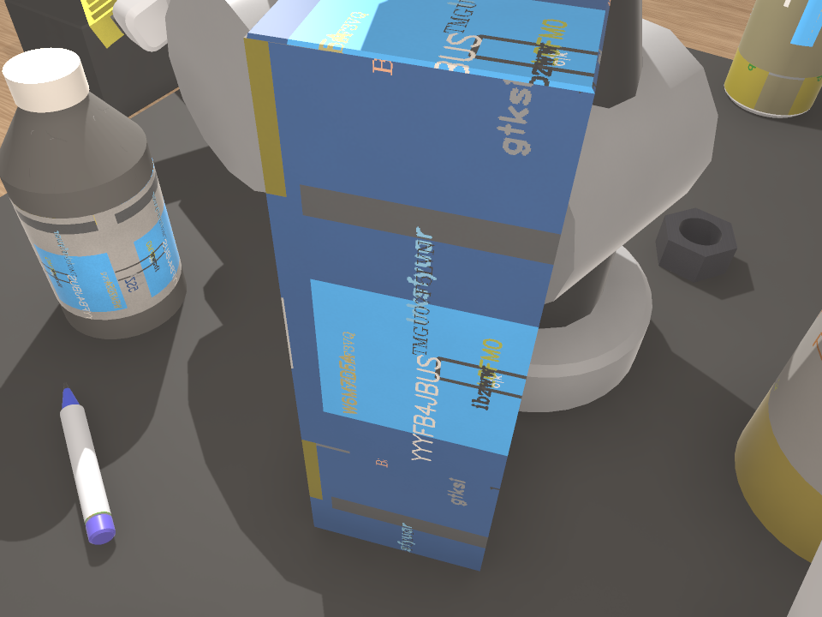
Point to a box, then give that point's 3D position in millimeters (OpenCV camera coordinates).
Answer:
(417, 241), at (2, -16, 173)

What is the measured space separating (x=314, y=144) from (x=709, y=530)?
24.9 cm

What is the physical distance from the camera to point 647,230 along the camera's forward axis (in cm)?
44.5

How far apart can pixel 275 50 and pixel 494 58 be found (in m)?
0.045

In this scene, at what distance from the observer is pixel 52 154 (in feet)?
0.984

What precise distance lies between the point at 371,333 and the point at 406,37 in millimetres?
85

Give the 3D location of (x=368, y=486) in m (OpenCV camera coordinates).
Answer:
(-0.016, 0.066, 0.266)

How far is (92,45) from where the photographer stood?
149.7 centimetres

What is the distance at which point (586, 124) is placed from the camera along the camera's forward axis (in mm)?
140

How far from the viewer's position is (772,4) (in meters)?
0.494

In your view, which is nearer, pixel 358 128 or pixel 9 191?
pixel 358 128

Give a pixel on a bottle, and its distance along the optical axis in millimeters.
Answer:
[88, 200], 309 millimeters

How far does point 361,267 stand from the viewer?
0.185 meters

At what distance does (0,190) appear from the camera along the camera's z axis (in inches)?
57.42

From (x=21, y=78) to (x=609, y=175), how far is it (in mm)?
235

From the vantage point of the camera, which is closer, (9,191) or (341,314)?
(341,314)

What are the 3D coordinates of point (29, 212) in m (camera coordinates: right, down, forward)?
(-0.167, -0.042, 0.313)

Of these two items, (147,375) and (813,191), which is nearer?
(147,375)

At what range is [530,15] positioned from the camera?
156 millimetres
